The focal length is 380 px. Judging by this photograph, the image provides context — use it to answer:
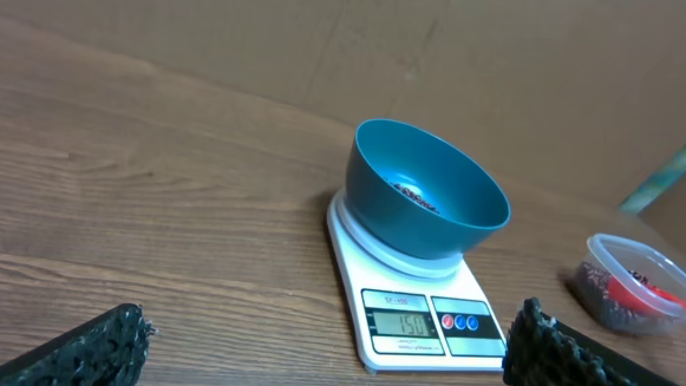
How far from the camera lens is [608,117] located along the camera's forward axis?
76.9 cm

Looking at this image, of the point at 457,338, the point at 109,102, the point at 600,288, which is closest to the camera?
the point at 457,338

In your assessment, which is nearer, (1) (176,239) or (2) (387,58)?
(1) (176,239)

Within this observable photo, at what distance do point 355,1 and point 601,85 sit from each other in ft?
1.641

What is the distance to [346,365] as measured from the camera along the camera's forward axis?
0.937ft

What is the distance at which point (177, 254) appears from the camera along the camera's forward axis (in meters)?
0.300

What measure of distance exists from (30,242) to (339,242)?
0.236 metres

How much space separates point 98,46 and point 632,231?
1057 millimetres

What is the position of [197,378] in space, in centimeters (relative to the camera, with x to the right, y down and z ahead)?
(-9.0, 11.5, 23.5)

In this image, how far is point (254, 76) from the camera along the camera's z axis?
0.580m

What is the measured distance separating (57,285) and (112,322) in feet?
0.699

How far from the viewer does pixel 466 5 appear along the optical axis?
58.3cm

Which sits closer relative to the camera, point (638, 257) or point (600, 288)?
point (600, 288)

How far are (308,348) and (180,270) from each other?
0.373ft

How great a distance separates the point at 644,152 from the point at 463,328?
78.0 centimetres

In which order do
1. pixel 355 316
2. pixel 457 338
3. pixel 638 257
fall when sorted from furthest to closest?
pixel 638 257, pixel 457 338, pixel 355 316

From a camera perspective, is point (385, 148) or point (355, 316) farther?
point (385, 148)

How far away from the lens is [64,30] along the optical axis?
49.2cm

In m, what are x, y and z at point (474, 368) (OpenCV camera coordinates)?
(0.110, 0.147, 0.323)

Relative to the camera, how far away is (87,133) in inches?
14.46

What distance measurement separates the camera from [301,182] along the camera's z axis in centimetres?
45.4

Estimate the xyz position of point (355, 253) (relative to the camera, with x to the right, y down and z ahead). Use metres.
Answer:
(0.012, 0.055, 0.353)

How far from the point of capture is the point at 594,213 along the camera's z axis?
831 millimetres
